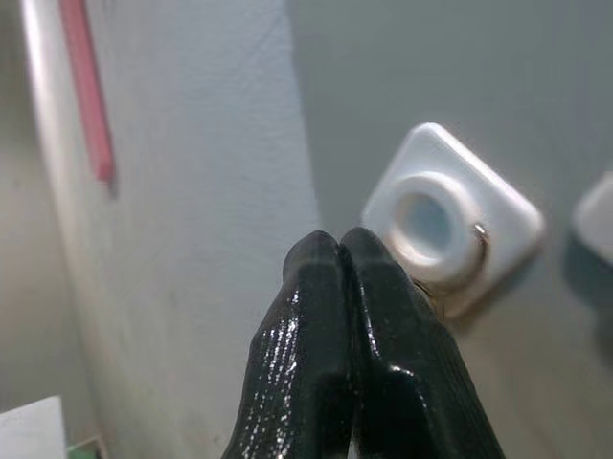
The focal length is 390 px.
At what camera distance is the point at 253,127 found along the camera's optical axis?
7.33 inches

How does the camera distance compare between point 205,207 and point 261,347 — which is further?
point 205,207

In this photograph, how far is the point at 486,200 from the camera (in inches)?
3.58

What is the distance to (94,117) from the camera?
0.490 metres

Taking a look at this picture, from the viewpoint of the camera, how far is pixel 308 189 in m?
0.156

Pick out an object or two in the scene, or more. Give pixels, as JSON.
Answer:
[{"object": "thin metal ring", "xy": [478, 232]}]

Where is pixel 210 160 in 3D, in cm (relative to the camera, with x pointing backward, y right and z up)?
(-23.6, -5.8, 3.9)

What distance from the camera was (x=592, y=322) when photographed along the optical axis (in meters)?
0.079

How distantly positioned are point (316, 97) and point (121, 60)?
31.8 centimetres

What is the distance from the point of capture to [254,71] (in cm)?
17.8

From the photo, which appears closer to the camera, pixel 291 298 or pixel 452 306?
pixel 291 298

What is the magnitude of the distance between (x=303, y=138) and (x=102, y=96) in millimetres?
420

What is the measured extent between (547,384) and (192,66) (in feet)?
0.764

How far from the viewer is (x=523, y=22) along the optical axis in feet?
0.264

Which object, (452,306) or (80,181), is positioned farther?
(80,181)

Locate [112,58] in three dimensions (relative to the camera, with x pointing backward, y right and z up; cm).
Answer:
(-40.5, -20.1, 17.3)

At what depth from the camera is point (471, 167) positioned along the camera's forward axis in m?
0.092
